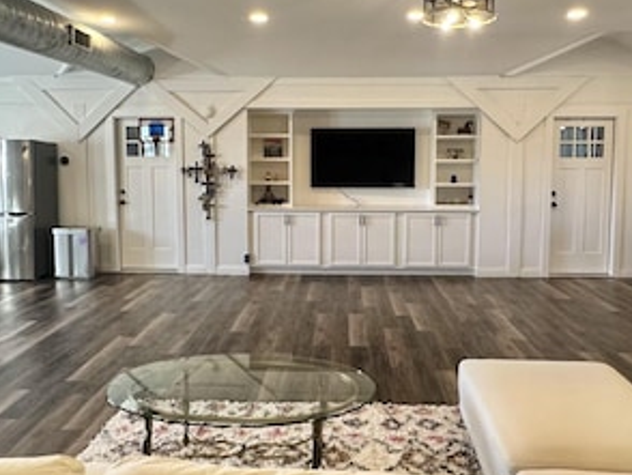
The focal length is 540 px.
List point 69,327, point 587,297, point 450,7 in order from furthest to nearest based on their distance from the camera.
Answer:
point 587,297
point 69,327
point 450,7

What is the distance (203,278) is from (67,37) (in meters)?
3.10

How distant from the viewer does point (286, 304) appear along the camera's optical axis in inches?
214

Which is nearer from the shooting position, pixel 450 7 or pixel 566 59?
pixel 450 7

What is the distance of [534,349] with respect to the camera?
4164 millimetres

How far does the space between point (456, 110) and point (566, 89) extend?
4.18ft

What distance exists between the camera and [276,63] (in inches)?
234

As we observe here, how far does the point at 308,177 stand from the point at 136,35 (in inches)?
108

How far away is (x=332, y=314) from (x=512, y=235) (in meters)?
2.78

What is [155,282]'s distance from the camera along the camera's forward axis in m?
6.33

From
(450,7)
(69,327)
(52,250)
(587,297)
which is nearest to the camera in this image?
(450,7)

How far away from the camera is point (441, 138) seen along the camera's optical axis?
6.74m

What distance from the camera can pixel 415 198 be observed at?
691 centimetres

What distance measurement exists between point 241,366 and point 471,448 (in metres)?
1.26

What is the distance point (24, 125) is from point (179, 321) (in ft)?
12.4

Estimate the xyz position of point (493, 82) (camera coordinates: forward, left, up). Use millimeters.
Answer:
(6226, -2118, 1880)

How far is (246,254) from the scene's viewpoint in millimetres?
6761

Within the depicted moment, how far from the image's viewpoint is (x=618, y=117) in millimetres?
6177

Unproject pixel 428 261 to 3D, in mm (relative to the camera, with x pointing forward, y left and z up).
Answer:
(6634, -1396, -246)

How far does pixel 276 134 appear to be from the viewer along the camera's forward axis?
688 cm

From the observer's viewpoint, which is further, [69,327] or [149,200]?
[149,200]

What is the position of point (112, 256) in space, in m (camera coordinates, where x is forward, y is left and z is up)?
(6.91, 2.56, -0.19)

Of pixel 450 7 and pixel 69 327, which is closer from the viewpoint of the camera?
pixel 450 7
